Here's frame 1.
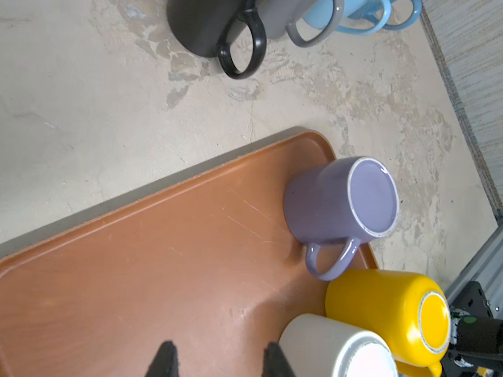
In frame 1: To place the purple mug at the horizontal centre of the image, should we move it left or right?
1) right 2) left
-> 2)
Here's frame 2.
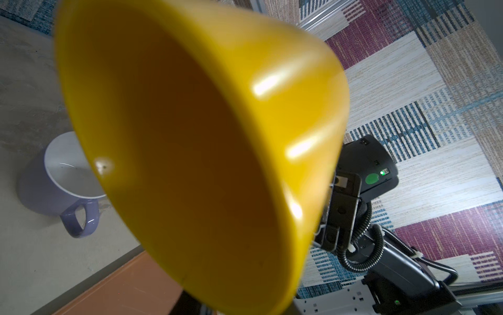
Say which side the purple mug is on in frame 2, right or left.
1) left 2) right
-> 1)
